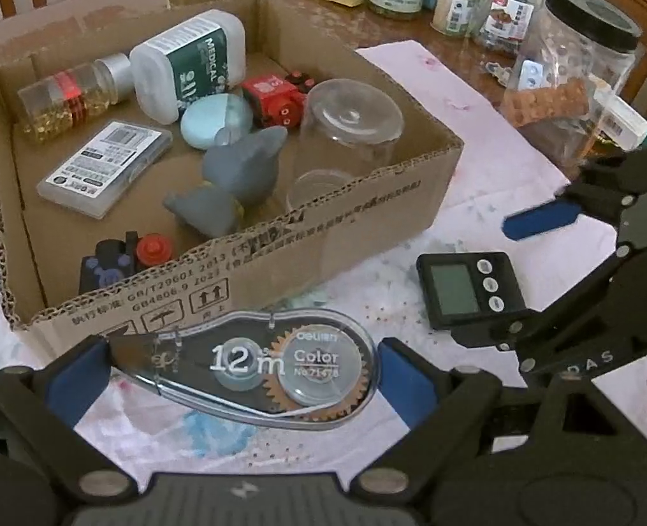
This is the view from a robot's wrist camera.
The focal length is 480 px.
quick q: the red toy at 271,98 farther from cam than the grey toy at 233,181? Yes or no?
yes

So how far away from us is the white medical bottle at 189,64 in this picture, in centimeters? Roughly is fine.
The camera is 30 cm from the white medical bottle at 189,64.

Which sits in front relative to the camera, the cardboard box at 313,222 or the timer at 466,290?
Pretty sure it's the cardboard box.

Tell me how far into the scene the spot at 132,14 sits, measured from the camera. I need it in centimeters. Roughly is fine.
Around 47 cm.

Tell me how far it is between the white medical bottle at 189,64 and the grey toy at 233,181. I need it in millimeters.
Roughly 119 mm.

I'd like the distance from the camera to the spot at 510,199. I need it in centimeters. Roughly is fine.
Roughly 35 cm.

